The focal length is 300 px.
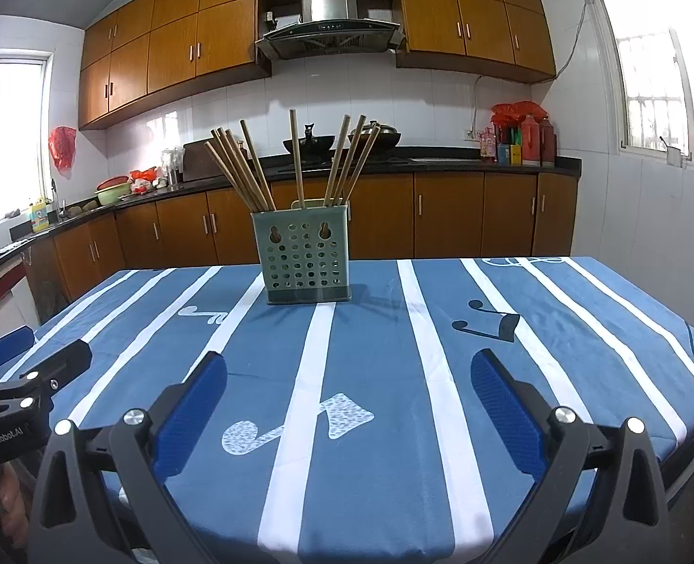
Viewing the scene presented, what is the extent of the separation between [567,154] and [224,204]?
7.375 feet

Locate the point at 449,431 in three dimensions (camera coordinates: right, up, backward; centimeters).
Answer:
(8.6, -12.8, -21.9)

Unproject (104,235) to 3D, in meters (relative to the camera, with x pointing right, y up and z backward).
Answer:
(-1.542, 0.278, -1.396)

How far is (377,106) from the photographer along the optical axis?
1.796 meters

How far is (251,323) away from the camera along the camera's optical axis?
1.307ft

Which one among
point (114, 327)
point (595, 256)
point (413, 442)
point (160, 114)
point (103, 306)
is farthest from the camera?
point (160, 114)

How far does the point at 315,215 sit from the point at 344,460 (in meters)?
0.297

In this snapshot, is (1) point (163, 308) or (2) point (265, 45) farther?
(2) point (265, 45)

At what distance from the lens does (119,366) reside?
0.297 m

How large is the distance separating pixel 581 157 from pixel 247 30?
225.9 cm

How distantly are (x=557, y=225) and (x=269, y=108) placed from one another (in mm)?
2123

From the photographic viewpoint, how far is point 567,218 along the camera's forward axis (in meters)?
1.535

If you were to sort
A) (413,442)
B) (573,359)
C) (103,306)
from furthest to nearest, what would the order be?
(103,306) > (573,359) > (413,442)

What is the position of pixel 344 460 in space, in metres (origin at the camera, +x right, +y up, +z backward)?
(-0.002, -0.140, -0.203)

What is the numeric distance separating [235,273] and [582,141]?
207.9cm

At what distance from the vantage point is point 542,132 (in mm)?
1495

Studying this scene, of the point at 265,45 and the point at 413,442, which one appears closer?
the point at 413,442

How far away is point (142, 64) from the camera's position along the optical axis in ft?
4.092

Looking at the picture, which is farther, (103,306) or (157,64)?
(157,64)

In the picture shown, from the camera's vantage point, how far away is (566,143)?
1.455 m

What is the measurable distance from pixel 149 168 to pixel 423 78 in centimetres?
220.3

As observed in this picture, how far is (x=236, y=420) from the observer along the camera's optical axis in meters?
0.239

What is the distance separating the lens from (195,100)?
1724mm
